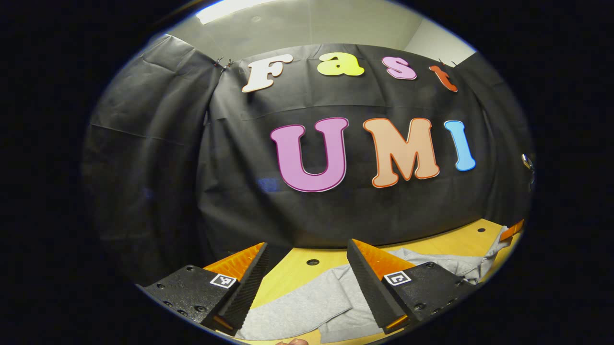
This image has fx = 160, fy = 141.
Depth of the tabletop at column 312, row 262 from the viewer? Roughly is fine.
52 cm.

Work out how far point column 280, row 153 is from the tabletop at column 312, row 262. Roughly is fine.
52 cm.

Distance of point column 421, row 150 relative to point column 255, row 151? Roughly is fine.
72 cm.

From where this photo was taken, how far away is point column 318, row 134? Roughly is fine.
60 cm.

